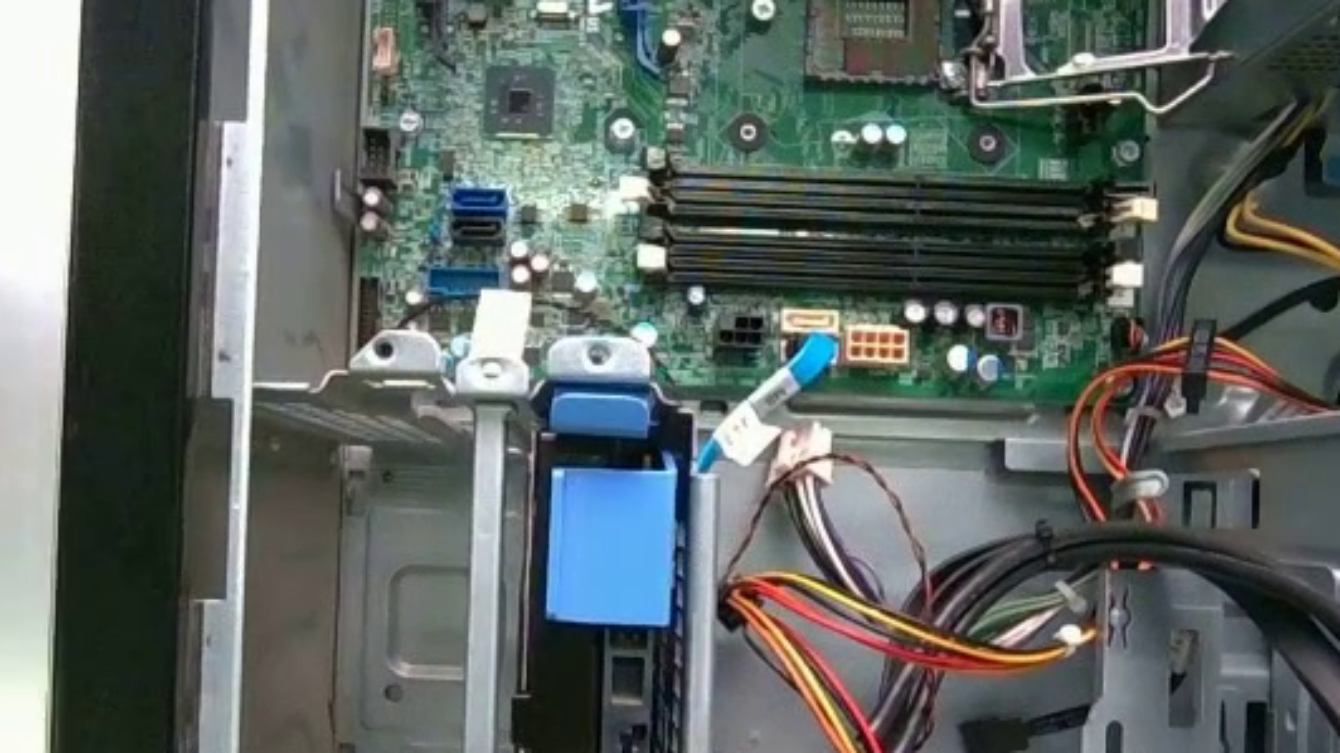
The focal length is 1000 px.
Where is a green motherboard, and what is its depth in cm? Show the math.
Position in the image: (678, 117)
Opposite edges: (364, 136), (1145, 144)
Size in the image = √((1145 − 364)² + (144 − 136)²) = 781 px
Physical size ≈ 24.4 cm
Depth = focal length × physical size ÷ size in the image = 1000 × 24.4 ÷ 781 = 31.2 cm
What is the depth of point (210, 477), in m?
0.159
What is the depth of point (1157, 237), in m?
0.318
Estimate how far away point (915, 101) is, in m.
0.312
